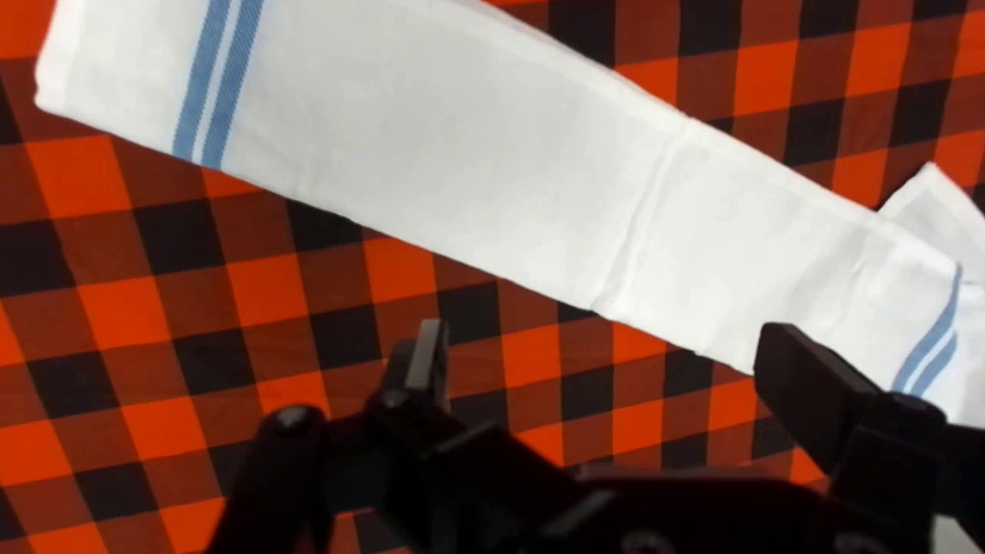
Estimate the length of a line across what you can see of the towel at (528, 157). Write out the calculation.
Actual span ≈ 14.0 cm
Edges: (486, 271), (569, 50)
Span in the image = √((569 - 486)² + (271 - 50)²) = 236 px
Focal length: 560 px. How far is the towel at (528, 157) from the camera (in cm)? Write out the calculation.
Depth = focal length · actual span / span in the image = 560 · 14.0 / 236 = 33.2 cm
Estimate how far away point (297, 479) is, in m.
0.092
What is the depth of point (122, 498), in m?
0.370
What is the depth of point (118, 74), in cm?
28.8
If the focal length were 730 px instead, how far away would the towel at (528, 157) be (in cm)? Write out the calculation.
Depth = focal length · actual span / span in the image = 730 · 14.0 / 236 = 43.3 cm
